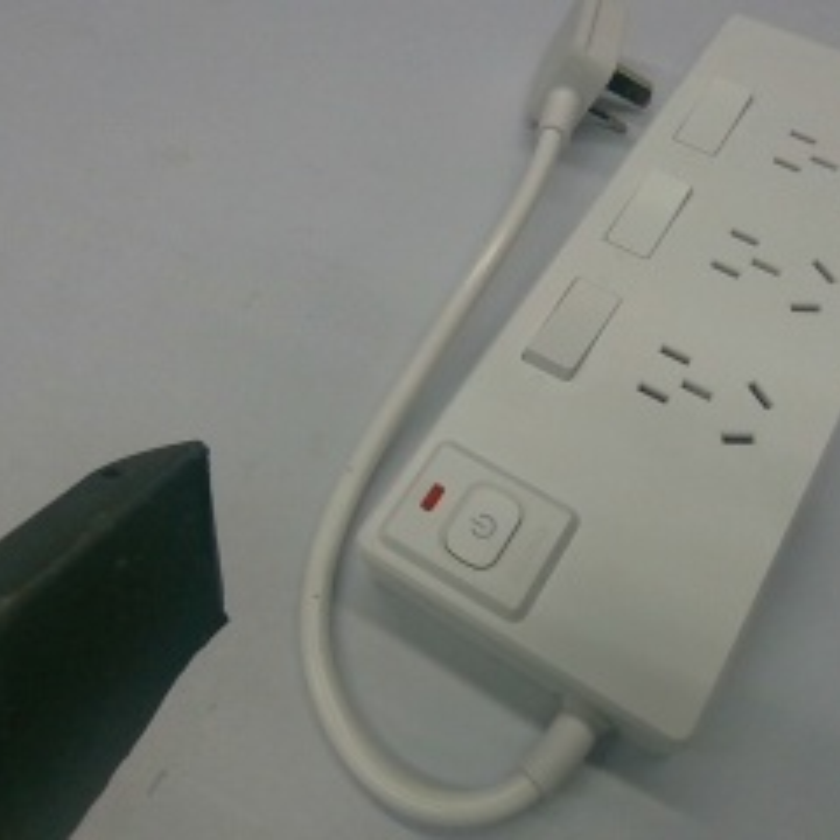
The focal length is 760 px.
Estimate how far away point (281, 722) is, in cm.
18.0
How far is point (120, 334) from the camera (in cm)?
22.7
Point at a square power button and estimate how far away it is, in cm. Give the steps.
Pixel: (484, 526)
Edge pixels: (461, 562), (504, 494)
Size in pixels = √((504 - 461)² + (562 - 494)²) = 80 px
Real size ≈ 1.8 cm
Distance = focal length × real size / size in pixels = 760 × 1.8 / 80 = 17.1 cm
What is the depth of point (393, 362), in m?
0.22
